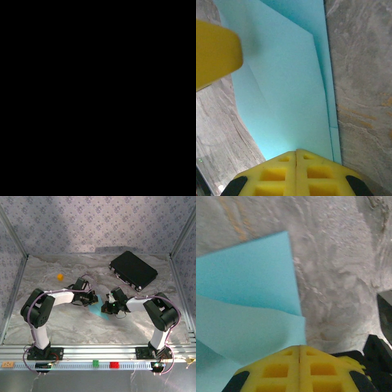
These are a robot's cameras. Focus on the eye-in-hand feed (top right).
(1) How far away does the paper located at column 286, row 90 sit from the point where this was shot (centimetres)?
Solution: Roughly 8.7 cm
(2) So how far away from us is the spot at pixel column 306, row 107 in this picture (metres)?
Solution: Roughly 0.080 m
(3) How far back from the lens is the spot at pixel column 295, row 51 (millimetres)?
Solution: Roughly 76 mm
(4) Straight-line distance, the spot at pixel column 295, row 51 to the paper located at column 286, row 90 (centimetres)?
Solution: Roughly 2.2 cm
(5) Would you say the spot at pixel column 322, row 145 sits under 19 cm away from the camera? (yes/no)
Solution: Yes
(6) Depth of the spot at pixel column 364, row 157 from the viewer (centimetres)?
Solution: Roughly 6.6 cm
